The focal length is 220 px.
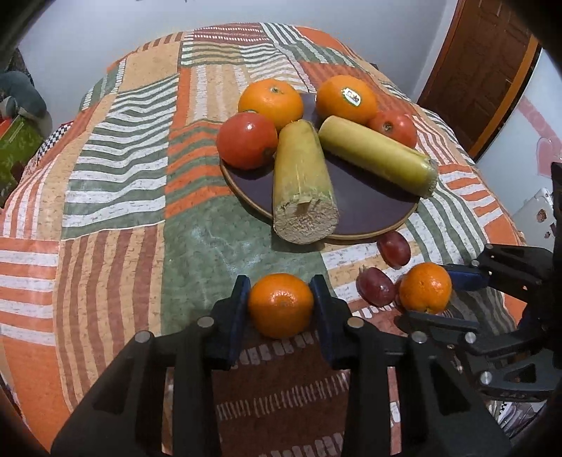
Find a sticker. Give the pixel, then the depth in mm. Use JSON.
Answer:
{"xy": [352, 97], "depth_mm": 173}

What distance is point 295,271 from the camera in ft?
0.442

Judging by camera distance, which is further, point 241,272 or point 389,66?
point 389,66

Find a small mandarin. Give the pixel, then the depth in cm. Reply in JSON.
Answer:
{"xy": [280, 305], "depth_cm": 9.5}

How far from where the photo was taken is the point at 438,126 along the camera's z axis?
28.0 centimetres

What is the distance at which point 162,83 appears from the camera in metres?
0.259

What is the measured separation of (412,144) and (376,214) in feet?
0.292

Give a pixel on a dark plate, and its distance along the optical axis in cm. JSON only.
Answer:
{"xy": [355, 211], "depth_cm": 15.9}

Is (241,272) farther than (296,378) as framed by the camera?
Yes

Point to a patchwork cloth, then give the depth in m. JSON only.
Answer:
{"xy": [116, 183], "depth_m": 0.167}

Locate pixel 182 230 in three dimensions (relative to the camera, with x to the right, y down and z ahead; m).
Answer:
(-0.072, 0.003, 0.146)

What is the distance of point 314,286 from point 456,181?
9.80 inches

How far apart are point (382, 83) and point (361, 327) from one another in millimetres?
509

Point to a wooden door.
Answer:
(481,70)

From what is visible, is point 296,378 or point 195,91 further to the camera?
point 195,91

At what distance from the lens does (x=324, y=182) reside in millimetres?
119

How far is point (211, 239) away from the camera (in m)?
0.142

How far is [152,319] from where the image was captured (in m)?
0.104

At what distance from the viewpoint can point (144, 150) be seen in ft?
0.629

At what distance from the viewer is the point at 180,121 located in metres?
0.215

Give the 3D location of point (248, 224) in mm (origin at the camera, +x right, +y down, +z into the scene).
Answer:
(-24, -2, 150)

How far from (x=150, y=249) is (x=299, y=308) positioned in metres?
0.117
